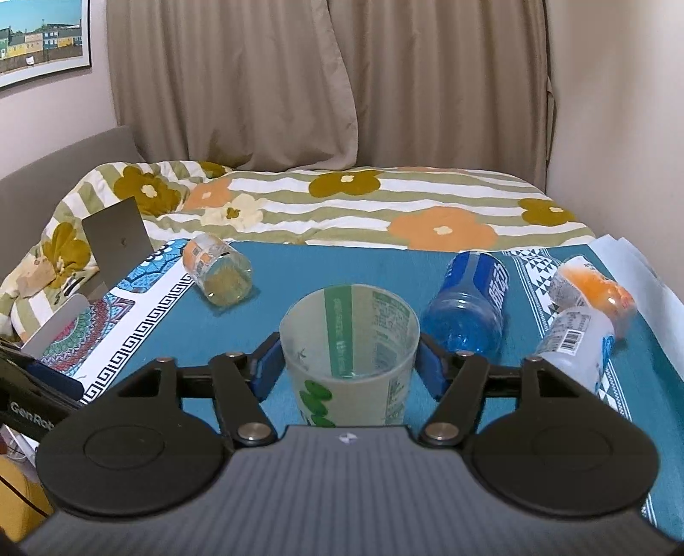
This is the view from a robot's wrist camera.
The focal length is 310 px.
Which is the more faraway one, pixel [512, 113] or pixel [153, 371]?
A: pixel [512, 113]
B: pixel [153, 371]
A: pixel [512, 113]
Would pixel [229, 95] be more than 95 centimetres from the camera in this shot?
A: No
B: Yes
B: Yes
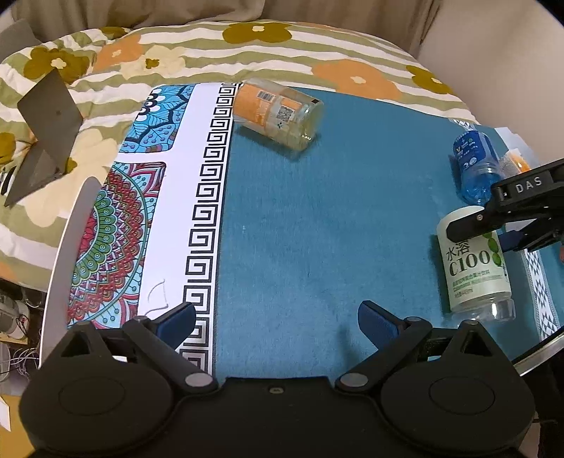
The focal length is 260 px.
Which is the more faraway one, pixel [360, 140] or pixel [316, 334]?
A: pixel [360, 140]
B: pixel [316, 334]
A: pixel [360, 140]
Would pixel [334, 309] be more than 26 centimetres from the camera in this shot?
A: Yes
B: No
B: No
